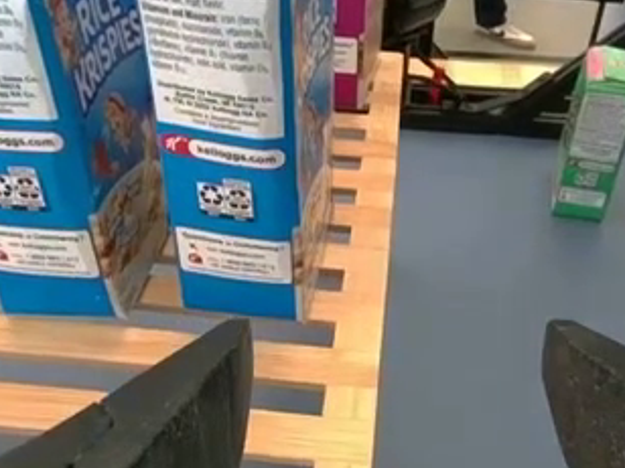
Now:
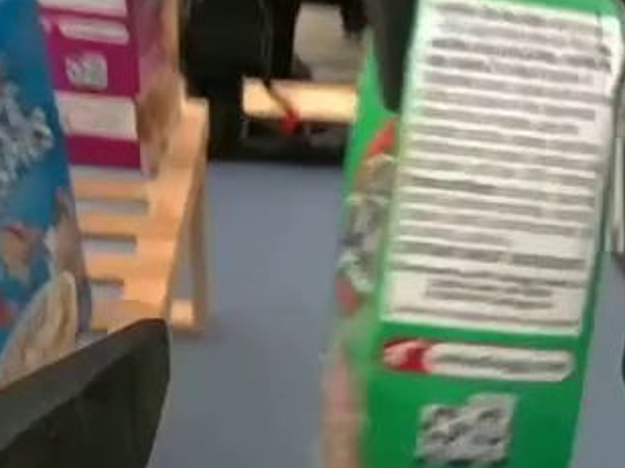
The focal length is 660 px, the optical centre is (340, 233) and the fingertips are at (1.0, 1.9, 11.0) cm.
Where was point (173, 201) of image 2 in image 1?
[387, 129]
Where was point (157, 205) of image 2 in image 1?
[372, 134]
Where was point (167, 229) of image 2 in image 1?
[385, 152]
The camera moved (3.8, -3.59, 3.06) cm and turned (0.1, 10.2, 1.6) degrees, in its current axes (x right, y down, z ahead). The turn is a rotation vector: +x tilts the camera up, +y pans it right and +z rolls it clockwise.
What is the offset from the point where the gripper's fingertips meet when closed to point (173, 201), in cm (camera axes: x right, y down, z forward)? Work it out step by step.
Match in image 1: (387, 129)
Lens distortion: small
Corrected for the turn = (387, 129) rotated by (-0.1, -10.2, -1.6) degrees = (266, 130)
Parallax in x = 266 − 173 = 93 px
Pixels from centre = 266 − 340 = -74 px
Depth = (focal length × move right − pixels from centre × move ahead) / parallax = (660 × 3.8 − (-74) × 3.06) / 93 = (2508 − (-226.44)) / 93 = 2734.44 / 93 = 29.4 cm
Right of the camera = (x − centre x) × depth / focal length = (173 − 340) × 29.4 / 660 = -7.4 cm
Down from the camera = (y − centre y) × depth / focal length = (201 − 233) × 29.4 / 660 = -1.4 cm
Offset = (right, down, depth) − fingertips = (-7.4, -1.4, 29.4) − (1.0, 1.9, 11.0) = (-8.4, -3.3, 18.4) cm
Would the fingertips close on that exact spot? no
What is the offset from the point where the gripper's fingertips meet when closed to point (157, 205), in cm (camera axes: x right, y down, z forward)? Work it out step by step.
Match in image 1: (372, 134)
Lens distortion: small
Corrected for the turn = (372, 134) rotated by (-0.1, -10.2, -1.6) degrees = (251, 135)
Parallax in x = 251 − 157 = 94 px
Pixels from centre = 251 − 340 = -89 px
Depth = (focal length × move right − pixels from centre × move ahead) / parallax = (660 × 3.8 − (-89) × 3.06) / 94 = (2508 − (-272.34)) / 94 = 2780.34 / 94 = 29.6 cm
Right of the camera = (x − centre x) × depth / focal length = (157 − 340) × 29.6 / 660 = -8.2 cm
Down from the camera = (y − centre y) × depth / focal length = (205 − 233) × 29.6 / 660 = -1.3 cm
Offset = (right, down, depth) − fingertips = (-8.2, -1.3, 29.6) − (1.0, 1.9, 11.0) = (-9.2, -3.2, 18.6) cm
Would the fingertips close on that exact spot? no
